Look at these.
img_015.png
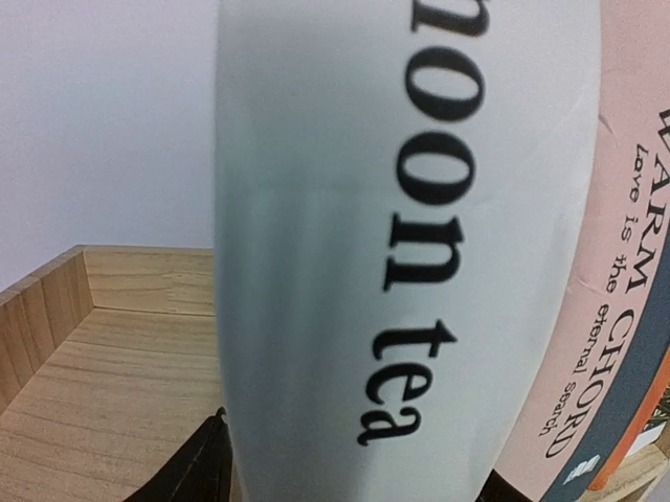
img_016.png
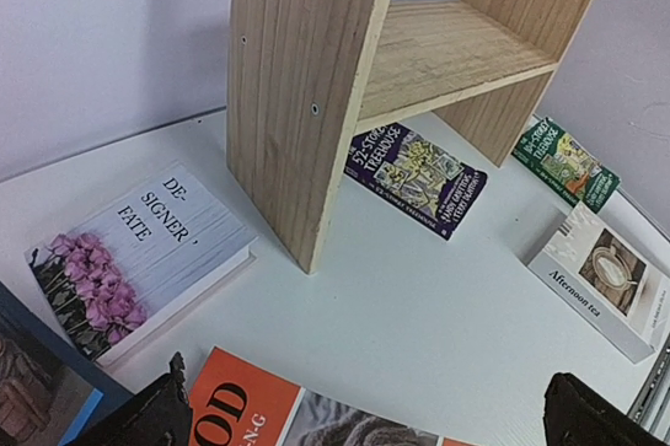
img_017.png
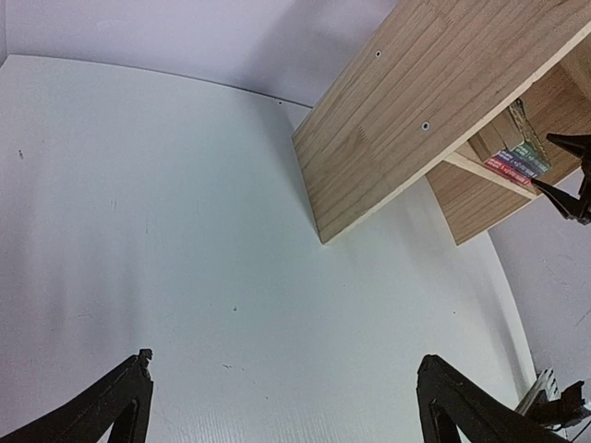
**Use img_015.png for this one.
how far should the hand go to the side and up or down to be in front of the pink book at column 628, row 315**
73 millimeters right and 46 millimeters up.

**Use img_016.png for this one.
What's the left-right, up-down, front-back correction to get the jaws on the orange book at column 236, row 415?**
112 millimeters left, 213 millimeters down and 131 millimeters forward.

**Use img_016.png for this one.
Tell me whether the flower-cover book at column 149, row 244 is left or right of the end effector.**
Left.

